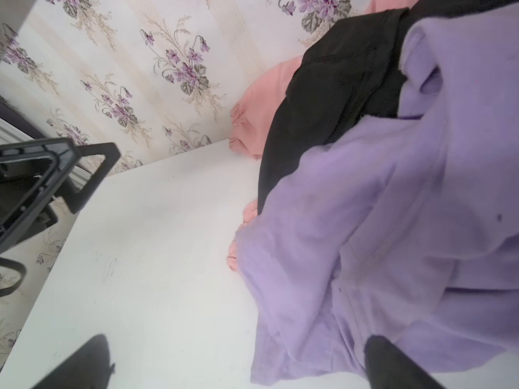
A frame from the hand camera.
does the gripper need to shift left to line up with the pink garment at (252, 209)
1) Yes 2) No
2)
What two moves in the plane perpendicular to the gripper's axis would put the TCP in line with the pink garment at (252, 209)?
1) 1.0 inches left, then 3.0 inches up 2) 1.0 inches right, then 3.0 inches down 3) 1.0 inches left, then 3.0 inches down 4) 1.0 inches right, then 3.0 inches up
2)
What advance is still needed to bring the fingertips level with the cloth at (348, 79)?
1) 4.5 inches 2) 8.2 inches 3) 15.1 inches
2)
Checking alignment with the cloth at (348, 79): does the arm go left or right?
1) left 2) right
2)
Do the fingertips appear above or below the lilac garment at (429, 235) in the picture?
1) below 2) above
1)
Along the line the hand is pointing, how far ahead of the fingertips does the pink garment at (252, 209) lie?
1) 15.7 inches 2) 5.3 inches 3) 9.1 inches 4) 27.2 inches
3)
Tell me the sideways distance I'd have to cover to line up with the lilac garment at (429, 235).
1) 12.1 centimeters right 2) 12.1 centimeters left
1)
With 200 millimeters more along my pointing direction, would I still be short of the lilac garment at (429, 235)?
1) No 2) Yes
1)
